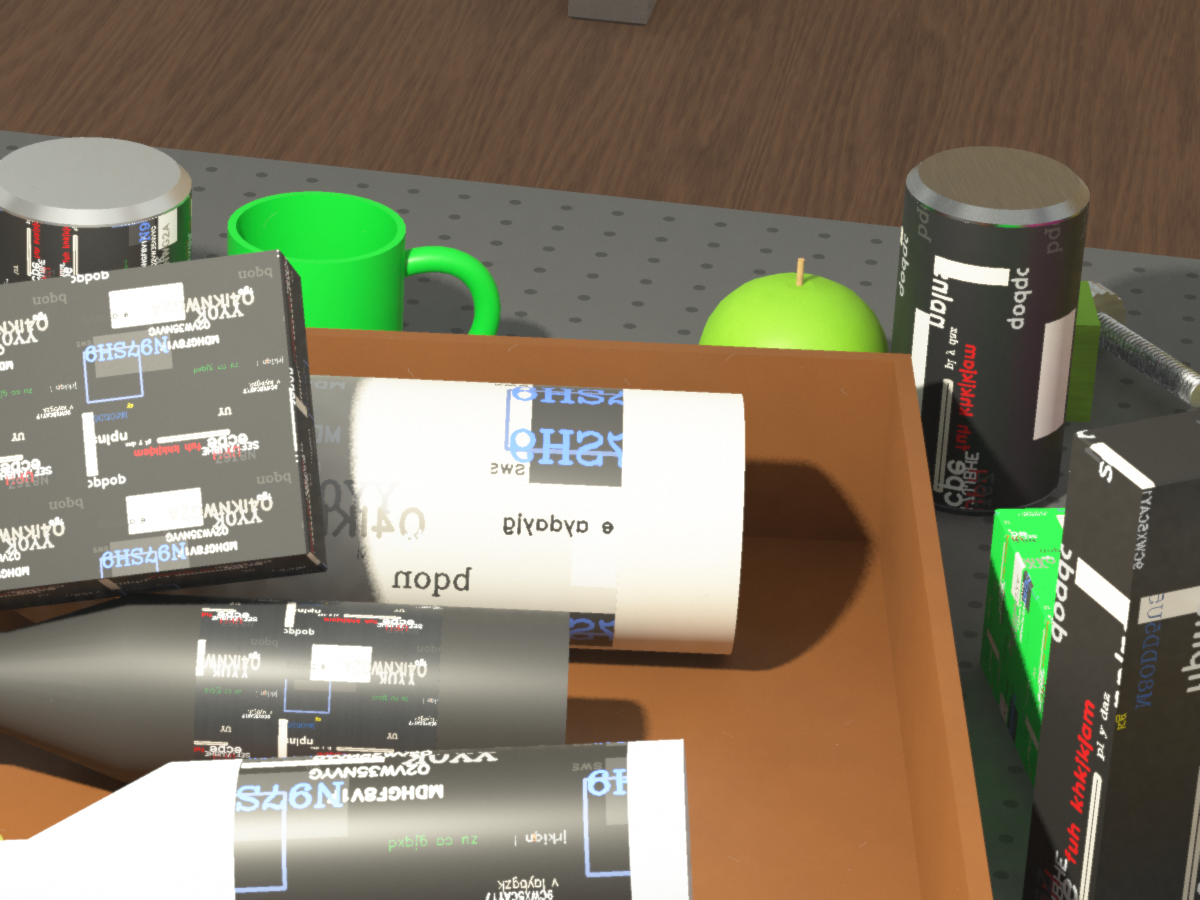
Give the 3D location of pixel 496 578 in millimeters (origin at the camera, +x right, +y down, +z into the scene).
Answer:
(-34, 42, 1380)

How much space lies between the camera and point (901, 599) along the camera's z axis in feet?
4.62

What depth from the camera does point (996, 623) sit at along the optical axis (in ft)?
4.64

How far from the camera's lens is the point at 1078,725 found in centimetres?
124.6

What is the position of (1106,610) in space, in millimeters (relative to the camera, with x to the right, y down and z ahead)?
(147, 47, 1221)

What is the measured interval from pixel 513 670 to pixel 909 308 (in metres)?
0.28

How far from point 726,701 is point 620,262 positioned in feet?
1.19

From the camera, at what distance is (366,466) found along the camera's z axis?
1.38 m

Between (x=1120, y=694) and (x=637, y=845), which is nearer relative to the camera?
(x=637, y=845)

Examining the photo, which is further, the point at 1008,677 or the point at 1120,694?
the point at 1008,677

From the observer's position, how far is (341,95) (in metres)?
3.60

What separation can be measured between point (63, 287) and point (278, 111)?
226.0 centimetres

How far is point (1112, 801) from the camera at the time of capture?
1240mm

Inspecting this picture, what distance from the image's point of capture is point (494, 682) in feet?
4.28

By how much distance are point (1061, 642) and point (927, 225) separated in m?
0.28

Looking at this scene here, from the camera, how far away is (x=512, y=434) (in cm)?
138.4
